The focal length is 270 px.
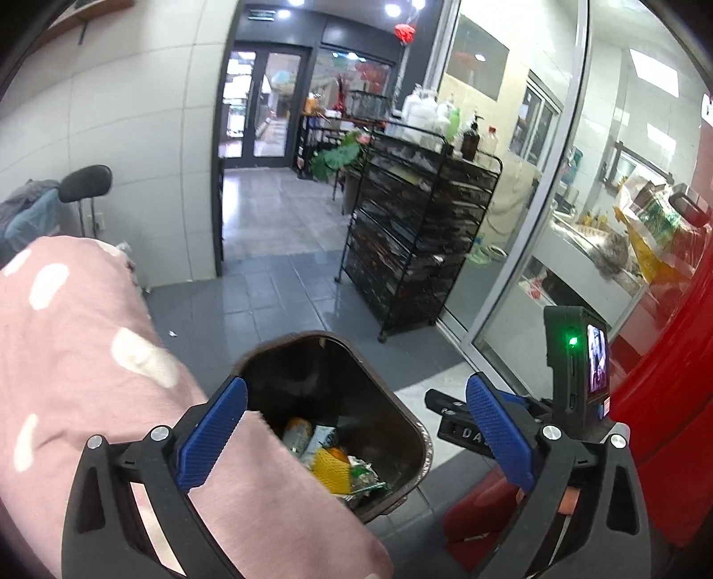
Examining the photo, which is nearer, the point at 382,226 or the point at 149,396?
the point at 149,396

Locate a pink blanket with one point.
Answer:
(89, 356)

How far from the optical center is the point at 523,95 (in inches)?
52.45

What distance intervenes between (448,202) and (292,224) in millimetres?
1705

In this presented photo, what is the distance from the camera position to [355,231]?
1.329 m

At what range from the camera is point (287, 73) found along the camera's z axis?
2919 mm

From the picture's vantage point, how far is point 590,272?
707 mm

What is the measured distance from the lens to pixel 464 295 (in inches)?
60.65

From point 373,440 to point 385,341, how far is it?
76.7cm

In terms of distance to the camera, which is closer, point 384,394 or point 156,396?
point 156,396

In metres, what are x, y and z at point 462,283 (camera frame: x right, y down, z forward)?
(0.704, -0.105, 1.757)

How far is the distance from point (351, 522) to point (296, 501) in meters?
0.060

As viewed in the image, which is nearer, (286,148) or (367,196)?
(367,196)

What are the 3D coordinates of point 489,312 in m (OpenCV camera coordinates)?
(0.563, 0.058, 1.083)

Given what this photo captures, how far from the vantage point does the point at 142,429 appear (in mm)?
110

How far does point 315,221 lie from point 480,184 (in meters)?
1.802

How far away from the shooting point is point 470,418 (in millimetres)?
155

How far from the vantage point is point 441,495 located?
2.293 ft
